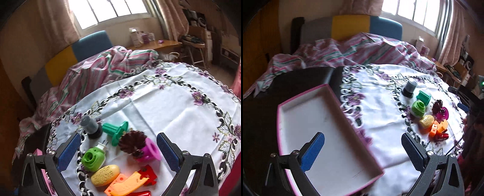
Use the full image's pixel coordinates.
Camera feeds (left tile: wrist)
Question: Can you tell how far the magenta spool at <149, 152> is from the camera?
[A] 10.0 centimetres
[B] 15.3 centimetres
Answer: [B]

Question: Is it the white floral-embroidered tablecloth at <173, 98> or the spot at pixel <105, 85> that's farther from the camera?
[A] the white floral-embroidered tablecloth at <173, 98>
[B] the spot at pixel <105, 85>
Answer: [B]

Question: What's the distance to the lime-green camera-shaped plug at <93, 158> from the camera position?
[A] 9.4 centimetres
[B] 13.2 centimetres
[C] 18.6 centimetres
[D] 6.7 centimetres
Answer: [C]

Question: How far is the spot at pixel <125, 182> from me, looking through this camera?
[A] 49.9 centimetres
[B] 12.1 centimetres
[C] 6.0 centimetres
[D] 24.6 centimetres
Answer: [B]

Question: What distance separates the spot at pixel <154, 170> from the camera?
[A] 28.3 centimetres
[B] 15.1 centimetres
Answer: [B]

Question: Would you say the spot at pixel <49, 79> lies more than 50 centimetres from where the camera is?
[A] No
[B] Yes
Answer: [B]

